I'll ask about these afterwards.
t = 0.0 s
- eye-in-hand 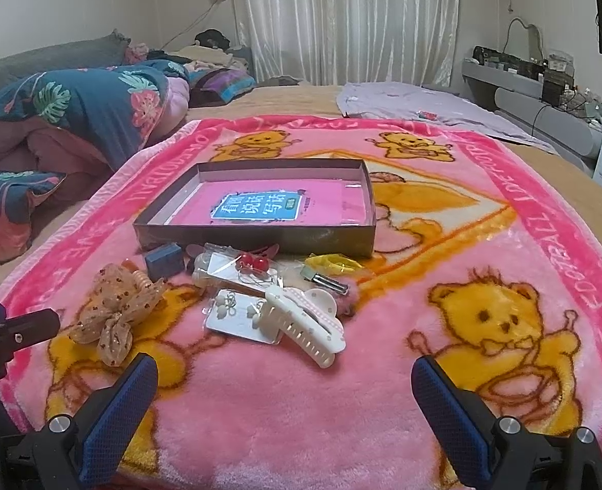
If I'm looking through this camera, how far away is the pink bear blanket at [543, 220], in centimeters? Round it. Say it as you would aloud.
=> Forty-one centimetres
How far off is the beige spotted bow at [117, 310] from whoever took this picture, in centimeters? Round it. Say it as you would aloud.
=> Twenty-six centimetres
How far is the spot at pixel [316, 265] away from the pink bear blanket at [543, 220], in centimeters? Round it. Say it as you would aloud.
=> Forty-two centimetres
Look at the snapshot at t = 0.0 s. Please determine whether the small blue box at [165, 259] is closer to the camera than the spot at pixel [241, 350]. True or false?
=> False
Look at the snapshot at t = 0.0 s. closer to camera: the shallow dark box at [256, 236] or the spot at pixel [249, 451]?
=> The spot at pixel [249, 451]
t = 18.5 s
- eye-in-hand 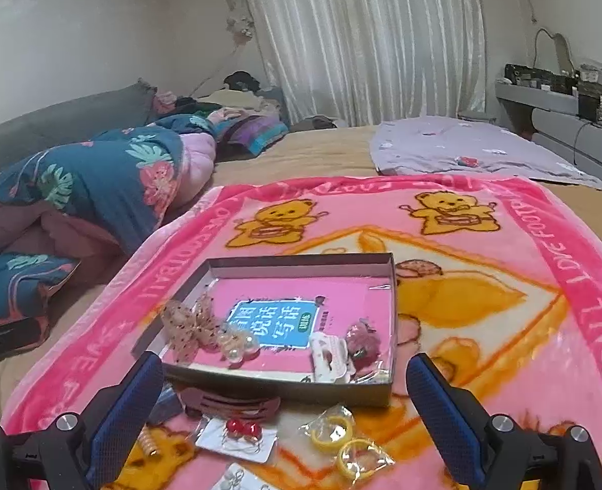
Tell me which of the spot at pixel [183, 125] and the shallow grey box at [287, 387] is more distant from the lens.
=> The spot at pixel [183, 125]
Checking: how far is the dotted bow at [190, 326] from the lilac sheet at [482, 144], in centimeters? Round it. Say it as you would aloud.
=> One hundred twenty-one centimetres
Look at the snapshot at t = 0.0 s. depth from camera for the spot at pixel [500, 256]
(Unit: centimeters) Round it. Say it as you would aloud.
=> Thirty-four centimetres
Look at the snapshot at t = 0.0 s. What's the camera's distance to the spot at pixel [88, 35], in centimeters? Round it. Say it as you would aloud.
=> One hundred forty-three centimetres
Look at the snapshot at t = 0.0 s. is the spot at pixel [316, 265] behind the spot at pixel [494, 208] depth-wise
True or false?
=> False
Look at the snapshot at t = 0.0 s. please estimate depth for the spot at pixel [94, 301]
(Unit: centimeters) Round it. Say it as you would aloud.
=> Twenty-six centimetres
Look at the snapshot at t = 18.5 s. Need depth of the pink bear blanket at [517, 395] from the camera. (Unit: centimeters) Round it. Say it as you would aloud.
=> Twenty-three centimetres
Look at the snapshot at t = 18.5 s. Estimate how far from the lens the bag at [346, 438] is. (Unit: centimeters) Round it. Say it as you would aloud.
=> Twenty-three centimetres
